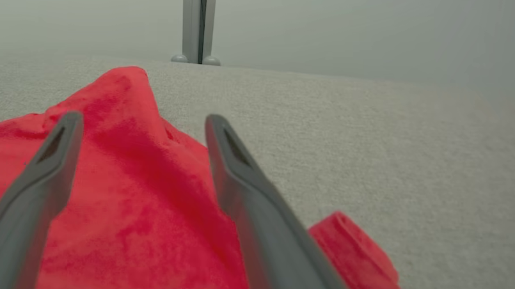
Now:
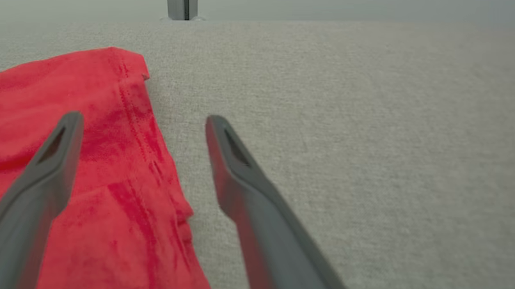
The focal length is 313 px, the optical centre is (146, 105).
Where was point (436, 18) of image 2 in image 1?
[445, 76]
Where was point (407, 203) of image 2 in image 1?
[420, 282]
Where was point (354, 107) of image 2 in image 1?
[368, 174]
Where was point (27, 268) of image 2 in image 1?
on the gripper
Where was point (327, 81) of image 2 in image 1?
[341, 144]
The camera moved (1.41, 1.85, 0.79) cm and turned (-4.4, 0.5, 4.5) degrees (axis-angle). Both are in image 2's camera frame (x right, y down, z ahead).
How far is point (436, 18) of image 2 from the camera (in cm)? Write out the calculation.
Same point in image 1: (445, 76)
Lens distortion: too large to triangulate
Estimated depth ≈ 54.8 cm
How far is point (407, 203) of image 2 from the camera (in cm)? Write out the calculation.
Same point in image 1: (420, 282)
Lens distortion: too large to triangulate
Estimated depth ≈ 15.5 cm
